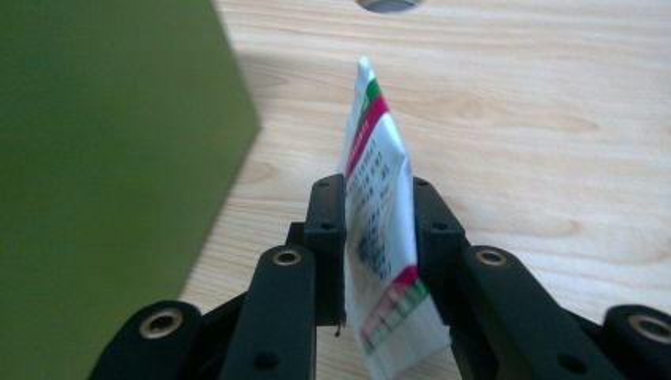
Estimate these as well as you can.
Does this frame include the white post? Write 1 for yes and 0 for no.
0
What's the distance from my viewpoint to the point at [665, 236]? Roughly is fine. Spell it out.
One hundred thirty-four millimetres.
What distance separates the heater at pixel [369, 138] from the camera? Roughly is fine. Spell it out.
Not in view.
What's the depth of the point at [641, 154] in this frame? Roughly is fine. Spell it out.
One hundred fifty-six millimetres.
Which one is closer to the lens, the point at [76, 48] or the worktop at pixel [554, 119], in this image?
The point at [76, 48].
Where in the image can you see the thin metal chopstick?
No thin metal chopstick in this image.
